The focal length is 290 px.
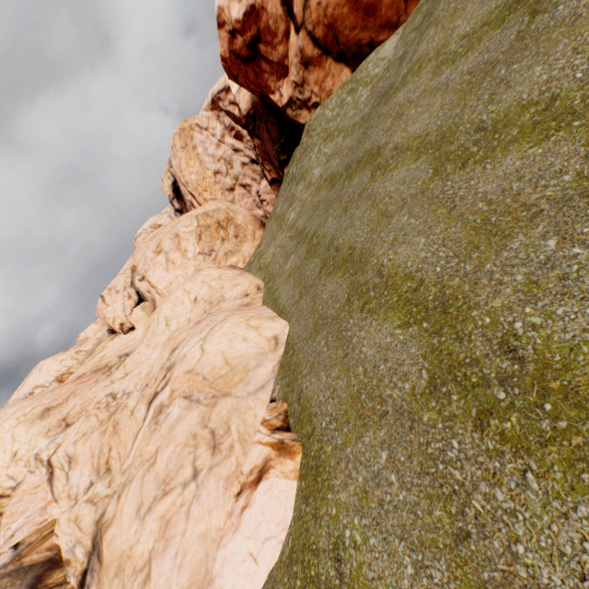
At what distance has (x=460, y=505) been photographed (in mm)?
2701

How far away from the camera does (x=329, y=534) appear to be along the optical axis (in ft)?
12.2

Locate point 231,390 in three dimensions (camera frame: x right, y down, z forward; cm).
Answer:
(-186, 284, 870)

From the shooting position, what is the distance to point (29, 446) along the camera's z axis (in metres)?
18.4

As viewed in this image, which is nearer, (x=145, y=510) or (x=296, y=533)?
(x=296, y=533)

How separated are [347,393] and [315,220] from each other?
411 inches

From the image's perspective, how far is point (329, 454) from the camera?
4461 mm

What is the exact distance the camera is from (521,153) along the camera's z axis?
13.9 feet

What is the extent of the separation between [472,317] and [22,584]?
47.5ft

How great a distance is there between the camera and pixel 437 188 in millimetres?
5586

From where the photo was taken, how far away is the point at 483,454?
2748mm

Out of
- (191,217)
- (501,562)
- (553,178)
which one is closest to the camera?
(501,562)

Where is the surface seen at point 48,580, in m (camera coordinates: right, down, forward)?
(-7.46, 8.66, 8.93)

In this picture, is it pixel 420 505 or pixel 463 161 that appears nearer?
pixel 420 505

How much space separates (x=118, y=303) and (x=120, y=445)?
1031 inches

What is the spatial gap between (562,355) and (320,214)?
1142 centimetres

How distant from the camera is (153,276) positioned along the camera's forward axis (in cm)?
2978

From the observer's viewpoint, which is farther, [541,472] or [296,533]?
[296,533]

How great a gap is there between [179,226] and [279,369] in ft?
77.2

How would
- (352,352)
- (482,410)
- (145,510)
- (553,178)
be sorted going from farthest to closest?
1. (145,510)
2. (352,352)
3. (553,178)
4. (482,410)

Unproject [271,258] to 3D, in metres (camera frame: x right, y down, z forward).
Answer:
(-1.53, -2.36, 19.14)

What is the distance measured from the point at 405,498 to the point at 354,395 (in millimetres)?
1618

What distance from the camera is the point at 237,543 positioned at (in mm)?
4934
